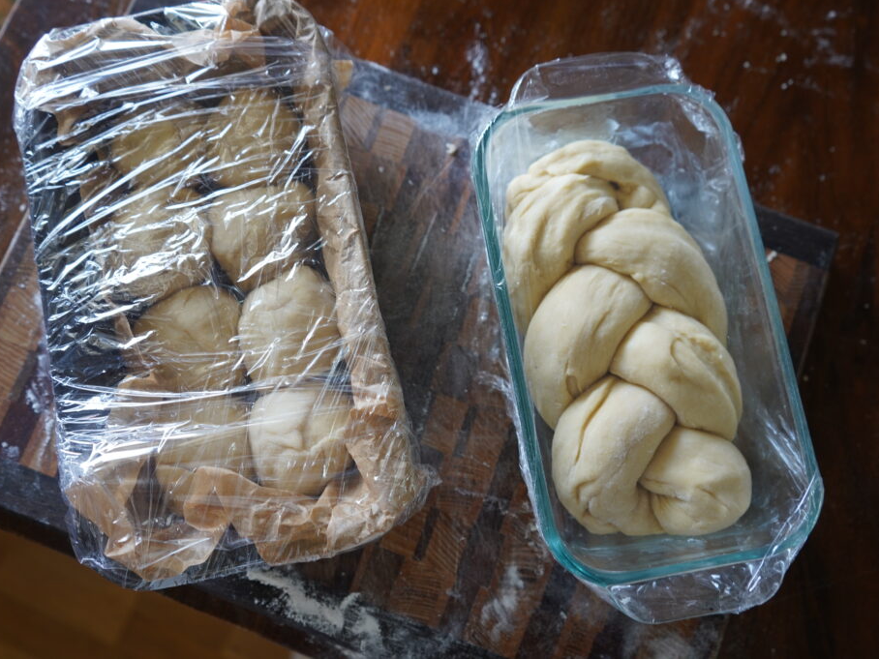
Q1. would the braided dough seen at (622, 345) be more than 40 mm across
A) Yes
B) No
A1. A) Yes

Q2. camera to the braided dough seen at (622, 345) distance pls
A) 272 mm
B) 463 mm
A2. B) 463 mm

Q3. Longest side of the braided dough seen at (622, 345) — how long?
A) 102 mm
B) 190 mm
A3. B) 190 mm

